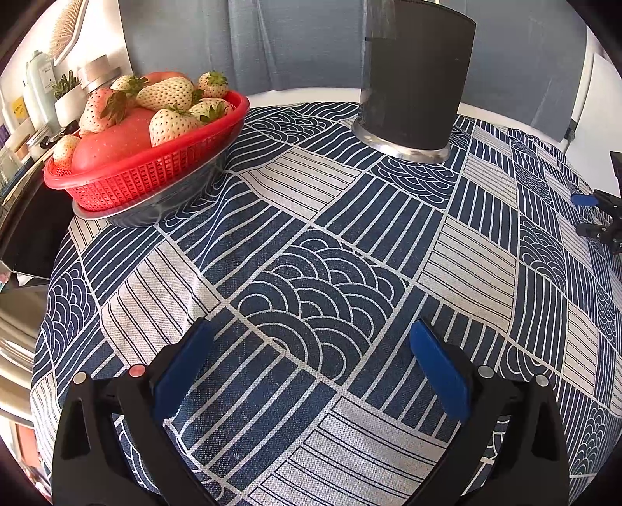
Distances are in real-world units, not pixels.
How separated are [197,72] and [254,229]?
12.91 inches

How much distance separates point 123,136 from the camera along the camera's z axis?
0.302 ft

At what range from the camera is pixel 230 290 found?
0.125 meters

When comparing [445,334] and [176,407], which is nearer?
[176,407]

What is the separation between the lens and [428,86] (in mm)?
147

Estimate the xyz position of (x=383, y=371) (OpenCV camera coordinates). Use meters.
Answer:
(0.035, 0.056, 0.100)

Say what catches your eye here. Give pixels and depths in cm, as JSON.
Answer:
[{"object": "tall black utensil holder", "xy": [415, 78], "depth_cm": 14.5}, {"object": "blue-and-white patterned cloth", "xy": [319, 249], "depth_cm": 14.2}]

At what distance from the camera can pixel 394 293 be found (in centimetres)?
12.5

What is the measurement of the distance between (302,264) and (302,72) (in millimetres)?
341

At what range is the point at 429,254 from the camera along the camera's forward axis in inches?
5.52

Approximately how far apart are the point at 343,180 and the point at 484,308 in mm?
138

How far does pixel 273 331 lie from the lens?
4.44 inches

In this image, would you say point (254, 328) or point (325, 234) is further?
point (325, 234)

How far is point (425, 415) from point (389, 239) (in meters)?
0.107

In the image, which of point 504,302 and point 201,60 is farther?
point 201,60

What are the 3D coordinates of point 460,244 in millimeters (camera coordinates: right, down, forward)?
(106, -6, 145)

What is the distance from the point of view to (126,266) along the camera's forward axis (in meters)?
0.133

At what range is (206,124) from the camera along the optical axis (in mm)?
125
